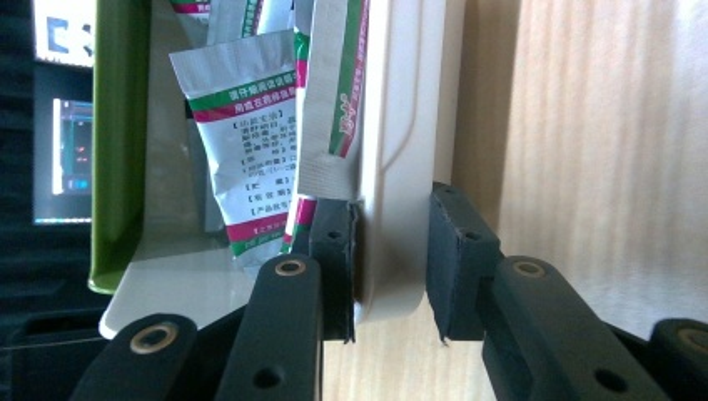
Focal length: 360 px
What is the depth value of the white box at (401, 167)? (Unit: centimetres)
Estimated at 8.4 centimetres.
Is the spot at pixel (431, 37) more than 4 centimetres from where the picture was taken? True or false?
true
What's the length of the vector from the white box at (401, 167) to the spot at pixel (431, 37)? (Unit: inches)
They're about 1.2 inches apart.
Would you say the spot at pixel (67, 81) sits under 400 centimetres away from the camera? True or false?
true
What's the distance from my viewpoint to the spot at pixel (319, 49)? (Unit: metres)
Around 0.083 metres.
